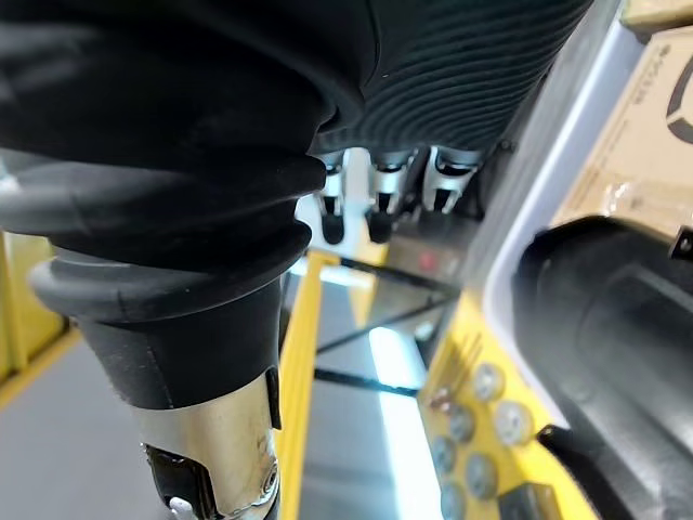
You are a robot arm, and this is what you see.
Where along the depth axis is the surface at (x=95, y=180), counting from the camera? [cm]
It's about 4.2 cm away.
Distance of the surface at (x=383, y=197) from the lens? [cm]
15.6 cm from the camera.
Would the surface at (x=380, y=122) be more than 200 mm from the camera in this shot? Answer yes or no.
no
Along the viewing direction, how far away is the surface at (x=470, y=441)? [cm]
85.2 cm or so.
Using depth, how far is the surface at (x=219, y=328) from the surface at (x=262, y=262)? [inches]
approx 0.6 in
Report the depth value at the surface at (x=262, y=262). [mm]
Depth: 59 mm.
